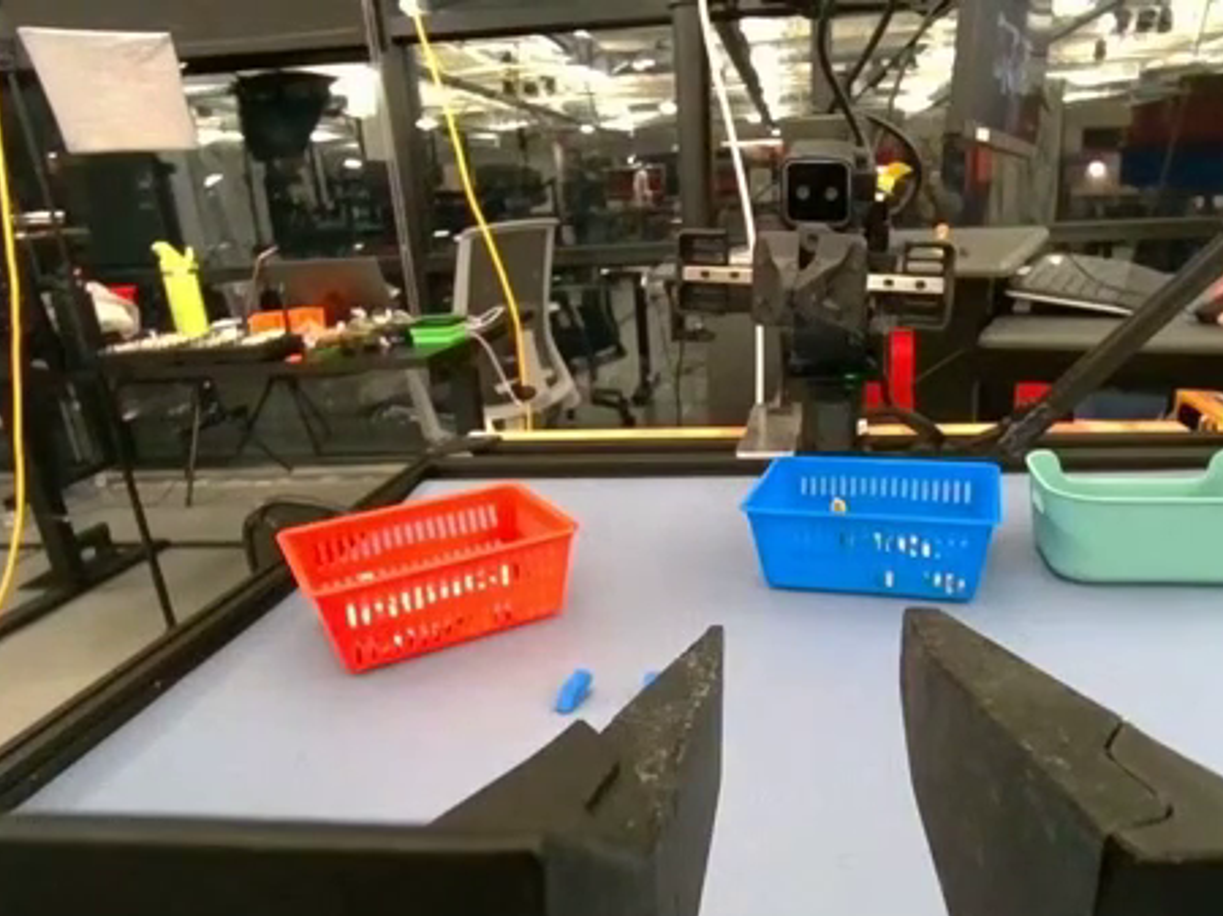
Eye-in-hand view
The real width of the red basket is roughly 5.5 in.
Looking through the camera, the pale green plastic tray is about 18.9 in away.
The depth of the red basket is 18.7 in.
